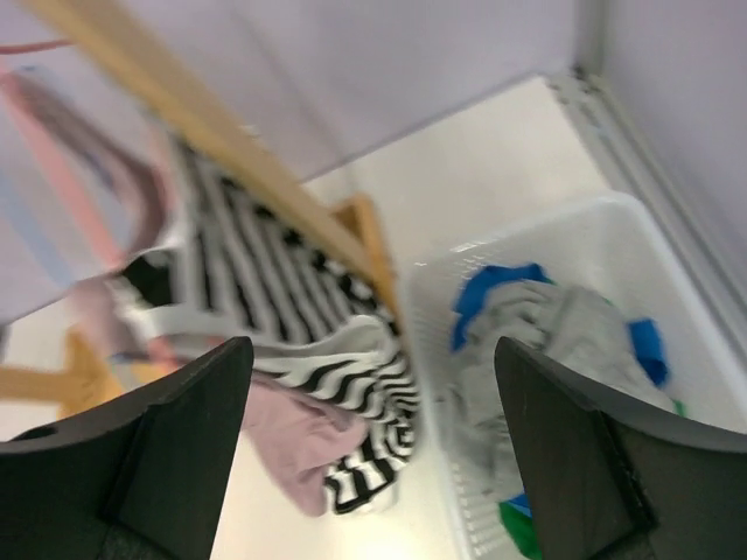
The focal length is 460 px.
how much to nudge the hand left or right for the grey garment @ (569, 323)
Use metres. 0.164 metres right.
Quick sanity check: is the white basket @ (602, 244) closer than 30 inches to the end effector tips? Yes.
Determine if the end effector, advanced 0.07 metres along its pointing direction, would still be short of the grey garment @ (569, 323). Yes.
